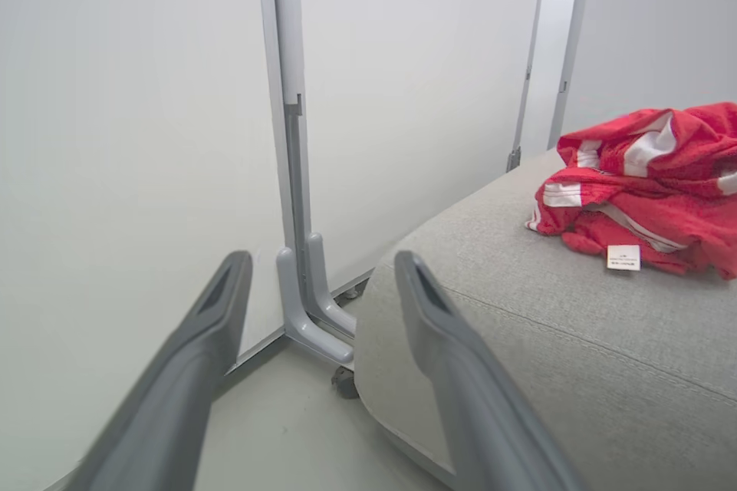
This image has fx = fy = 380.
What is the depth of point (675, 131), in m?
0.317
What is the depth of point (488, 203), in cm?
54.4
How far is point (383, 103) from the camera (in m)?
0.789
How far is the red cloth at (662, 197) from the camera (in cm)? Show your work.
Real size ≈ 14.1 cm
Edges: (655, 265), (673, 109)
Size in the image = √((673 − 655)² + (265 − 109)²) = 157 px
Depth = focal length × real size / size in the image = 380 × 14.1 / 157 = 34.1 cm
